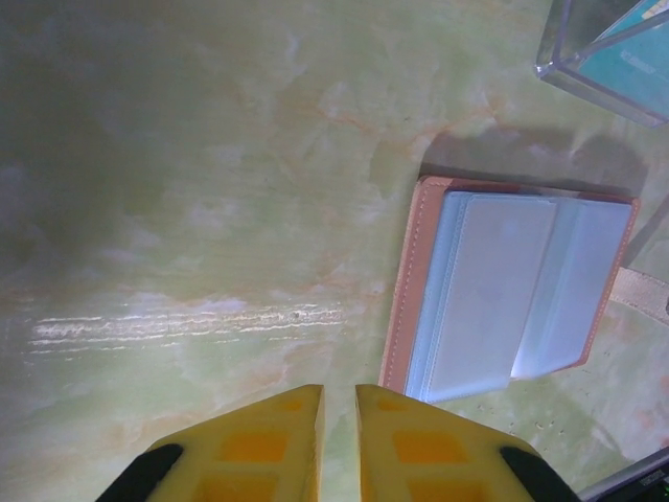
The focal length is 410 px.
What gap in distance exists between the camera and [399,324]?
6.64 inches

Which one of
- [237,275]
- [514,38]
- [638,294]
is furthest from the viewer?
[638,294]

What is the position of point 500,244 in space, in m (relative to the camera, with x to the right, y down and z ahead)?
(0.069, -0.003, 0.172)

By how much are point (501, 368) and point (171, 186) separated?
0.556 ft

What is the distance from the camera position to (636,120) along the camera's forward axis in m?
0.21

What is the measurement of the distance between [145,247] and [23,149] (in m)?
0.04

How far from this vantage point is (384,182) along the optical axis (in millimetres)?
150

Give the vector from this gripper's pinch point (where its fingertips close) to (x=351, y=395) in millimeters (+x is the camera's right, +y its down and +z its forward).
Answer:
(6, 32, 80)

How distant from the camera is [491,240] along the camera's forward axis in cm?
16.9

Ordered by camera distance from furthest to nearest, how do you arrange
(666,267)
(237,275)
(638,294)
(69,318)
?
(666,267) > (638,294) > (237,275) > (69,318)

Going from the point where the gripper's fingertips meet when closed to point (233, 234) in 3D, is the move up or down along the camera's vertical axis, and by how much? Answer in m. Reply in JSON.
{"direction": "up", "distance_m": 0.035}

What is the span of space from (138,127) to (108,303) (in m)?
0.05

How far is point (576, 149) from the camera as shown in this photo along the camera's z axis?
196 mm

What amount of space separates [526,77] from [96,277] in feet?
0.57

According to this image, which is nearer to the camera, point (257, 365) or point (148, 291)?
point (148, 291)

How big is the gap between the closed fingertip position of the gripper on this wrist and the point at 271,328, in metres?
0.06

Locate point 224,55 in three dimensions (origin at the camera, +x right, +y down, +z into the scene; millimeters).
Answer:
(-30, -53, 112)

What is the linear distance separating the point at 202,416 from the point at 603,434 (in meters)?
0.33

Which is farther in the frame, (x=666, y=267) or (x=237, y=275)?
(x=666, y=267)

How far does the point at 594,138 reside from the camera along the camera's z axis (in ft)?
0.66

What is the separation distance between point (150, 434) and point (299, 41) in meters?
0.13

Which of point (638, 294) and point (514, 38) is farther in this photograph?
point (638, 294)

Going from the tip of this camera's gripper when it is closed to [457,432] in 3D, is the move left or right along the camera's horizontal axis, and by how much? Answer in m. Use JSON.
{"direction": "right", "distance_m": 0.020}

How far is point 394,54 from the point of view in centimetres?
13.6

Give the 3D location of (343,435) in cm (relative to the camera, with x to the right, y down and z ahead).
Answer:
(0.4, 8.2, 18.1)

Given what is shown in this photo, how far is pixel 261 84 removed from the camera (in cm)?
11.9

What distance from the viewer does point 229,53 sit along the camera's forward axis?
11.2cm
